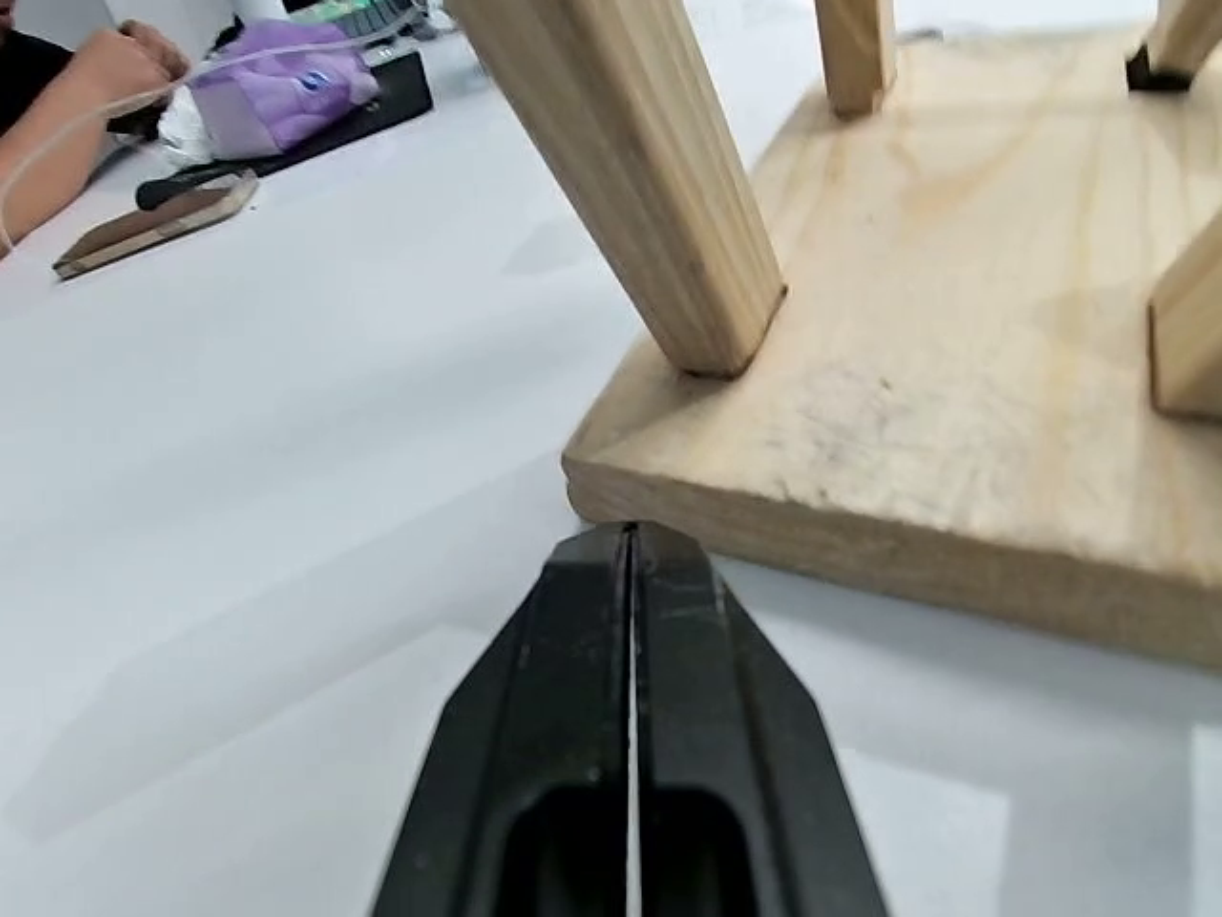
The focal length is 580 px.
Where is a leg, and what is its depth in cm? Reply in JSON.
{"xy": [604, 77], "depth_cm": 8.7}
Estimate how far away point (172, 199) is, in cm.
43.4
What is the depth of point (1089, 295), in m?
0.11
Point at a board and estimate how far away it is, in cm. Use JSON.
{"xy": [940, 434], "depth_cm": 10.0}
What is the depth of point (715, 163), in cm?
11.0
